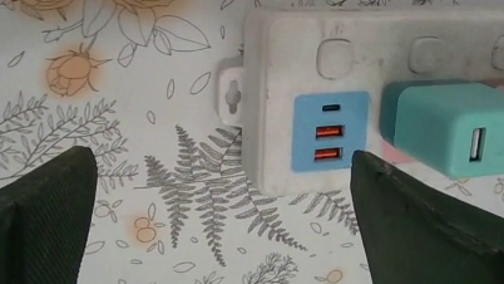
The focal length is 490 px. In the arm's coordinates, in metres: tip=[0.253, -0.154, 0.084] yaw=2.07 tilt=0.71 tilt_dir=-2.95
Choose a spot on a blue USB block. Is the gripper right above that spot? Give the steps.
Blue USB block: pixel (329, 130)
Going straight down, the gripper lands at: (181, 106)
Error right in the image ≈ 0.057 m
Error up in the image ≈ -0.007 m
Image right, in the arm's axes = (cos(yaw), sin(yaw)) = (cos(2.07), sin(2.07)) = (-0.479, 0.878)
Image up, in the arm's axes = (-sin(yaw), cos(yaw)) = (-0.878, -0.479)
Move = error right * image right + error up * image up = 0.057 * (-0.479, 0.878) + (-0.007) * (-0.878, -0.479) = (-0.021, 0.053) m
New position = tip + move = (0.253, -0.154) + (-0.021, 0.053) = (0.232, -0.101) m
Distance to move = sqrt((-0.021)^2 + 0.053^2) = 0.057 m
Lined up (within 0.02 m)? 0.057 >= 0.02, so no
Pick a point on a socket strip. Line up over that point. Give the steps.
Socket strip: pixel (301, 52)
Going straight down, the gripper lands at: (181, 106)
Error right in the image ≈ 0.043 m
Error up in the image ≈ 0.027 m
Image right, in the arm's axes = (cos(yaw), sin(yaw)) = (cos(2.07), sin(2.07)) = (-0.479, 0.878)
Image up, in the arm's axes = (-sin(yaw), cos(yaw)) = (-0.878, -0.479)
Move = error right * image right + error up * image up = 0.043 * (-0.479, 0.878) + 0.027 * (-0.878, -0.479) = (-0.044, 0.025) m
New position = tip + move = (0.253, -0.154) + (-0.044, 0.025) = (0.209, -0.129) m
Distance to move = sqrt((-0.044)^2 + 0.025^2) = 0.051 m
Already lined up (within 0.02 m)? 0.051 >= 0.02, so no
